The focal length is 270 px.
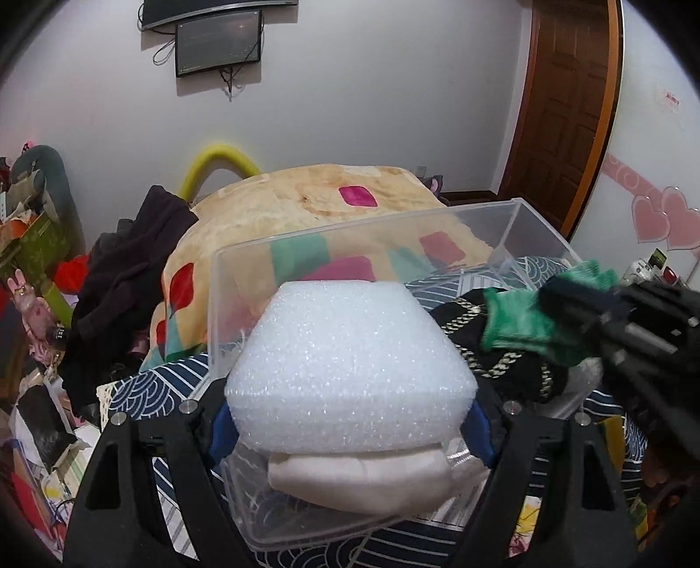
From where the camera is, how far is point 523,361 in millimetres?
125

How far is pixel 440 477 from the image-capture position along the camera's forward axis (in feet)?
0.242

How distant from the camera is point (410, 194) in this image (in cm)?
70.7

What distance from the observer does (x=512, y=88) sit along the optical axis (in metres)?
1.356

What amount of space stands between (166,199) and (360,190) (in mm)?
519

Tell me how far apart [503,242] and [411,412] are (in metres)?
0.218

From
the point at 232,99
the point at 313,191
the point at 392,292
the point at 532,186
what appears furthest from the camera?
the point at 532,186

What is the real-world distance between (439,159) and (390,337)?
1.858m

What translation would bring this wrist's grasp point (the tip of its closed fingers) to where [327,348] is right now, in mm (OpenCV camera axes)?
(-7, -13, -43)

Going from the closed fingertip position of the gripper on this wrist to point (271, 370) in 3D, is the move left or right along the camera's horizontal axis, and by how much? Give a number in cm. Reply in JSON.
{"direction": "left", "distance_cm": 2.4}

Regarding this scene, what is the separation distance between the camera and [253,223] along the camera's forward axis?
0.467m

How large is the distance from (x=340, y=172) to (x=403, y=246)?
0.614 m

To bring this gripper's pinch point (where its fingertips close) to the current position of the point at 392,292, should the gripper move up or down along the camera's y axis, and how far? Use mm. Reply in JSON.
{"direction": "up", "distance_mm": 30}

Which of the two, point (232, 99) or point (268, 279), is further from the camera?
point (232, 99)

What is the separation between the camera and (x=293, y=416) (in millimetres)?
70

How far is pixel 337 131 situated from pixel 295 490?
149.1 centimetres

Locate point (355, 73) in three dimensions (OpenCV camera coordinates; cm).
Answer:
(2.7, -106.8, 106.9)

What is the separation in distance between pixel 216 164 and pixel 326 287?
1.321 m

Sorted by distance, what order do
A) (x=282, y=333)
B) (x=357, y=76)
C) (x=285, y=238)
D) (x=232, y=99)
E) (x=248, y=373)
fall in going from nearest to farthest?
(x=248, y=373) → (x=282, y=333) → (x=285, y=238) → (x=232, y=99) → (x=357, y=76)

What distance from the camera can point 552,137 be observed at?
127.7 cm

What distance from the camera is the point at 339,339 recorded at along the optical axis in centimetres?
9.4

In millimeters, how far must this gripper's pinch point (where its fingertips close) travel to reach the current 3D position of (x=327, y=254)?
72

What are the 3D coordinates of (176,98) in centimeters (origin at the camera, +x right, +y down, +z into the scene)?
(-79.6, -84.5, 81.4)

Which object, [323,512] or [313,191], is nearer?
[323,512]

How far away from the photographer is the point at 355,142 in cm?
135.6

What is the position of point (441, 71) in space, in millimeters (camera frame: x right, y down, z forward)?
(544, -1267, 1169)

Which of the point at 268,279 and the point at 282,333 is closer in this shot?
the point at 282,333
